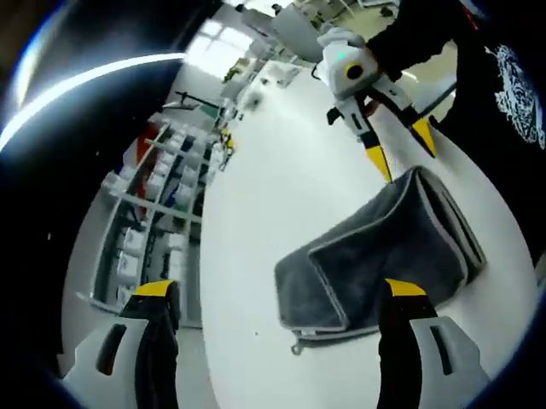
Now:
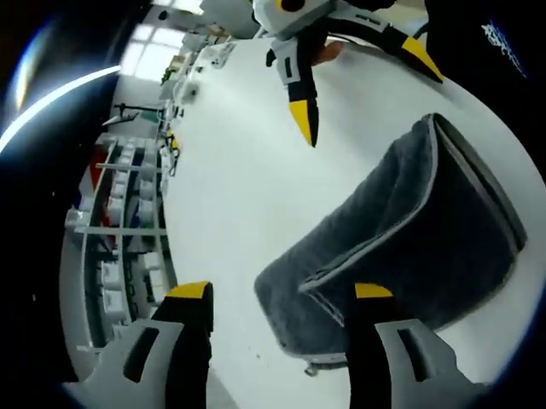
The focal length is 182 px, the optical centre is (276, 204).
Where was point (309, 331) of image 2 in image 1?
[306, 306]
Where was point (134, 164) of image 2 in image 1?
[182, 149]
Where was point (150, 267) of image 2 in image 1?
[173, 247]
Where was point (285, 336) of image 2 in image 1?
[286, 310]
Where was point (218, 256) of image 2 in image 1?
[250, 244]
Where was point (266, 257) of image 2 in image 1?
[290, 248]
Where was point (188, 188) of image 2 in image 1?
[236, 184]
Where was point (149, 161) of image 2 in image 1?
[197, 150]
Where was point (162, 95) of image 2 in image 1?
[223, 93]
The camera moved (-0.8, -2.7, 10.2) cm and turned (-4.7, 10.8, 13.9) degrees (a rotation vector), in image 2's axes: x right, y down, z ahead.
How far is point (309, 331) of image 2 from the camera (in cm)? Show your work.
Match in image 1: (306, 306)
Lens distortion: too large to triangulate
Depth ≈ 20.0 cm
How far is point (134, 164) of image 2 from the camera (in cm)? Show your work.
Match in image 1: (182, 149)
Lens distortion: too large to triangulate
Depth ≈ 309.6 cm
